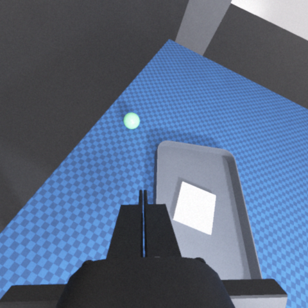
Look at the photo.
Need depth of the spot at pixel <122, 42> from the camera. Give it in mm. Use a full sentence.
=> The camera sees the spot at pixel <122, 42> at a depth of 1605 mm.
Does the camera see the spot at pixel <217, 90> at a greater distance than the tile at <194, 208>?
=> Yes.
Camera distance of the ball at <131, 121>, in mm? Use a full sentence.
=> Measured from the camera, the ball at <131, 121> is 341 mm away.
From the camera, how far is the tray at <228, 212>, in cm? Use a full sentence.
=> Relative to the camera, the tray at <228, 212> sits at a depth of 34.2 cm.
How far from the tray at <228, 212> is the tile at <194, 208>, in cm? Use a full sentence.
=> Between the tile at <194, 208> and the tray at <228, 212>, the distance is 8.8 cm.
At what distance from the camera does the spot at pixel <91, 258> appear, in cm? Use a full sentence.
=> The range from the camera to the spot at pixel <91, 258> is 24.3 cm.
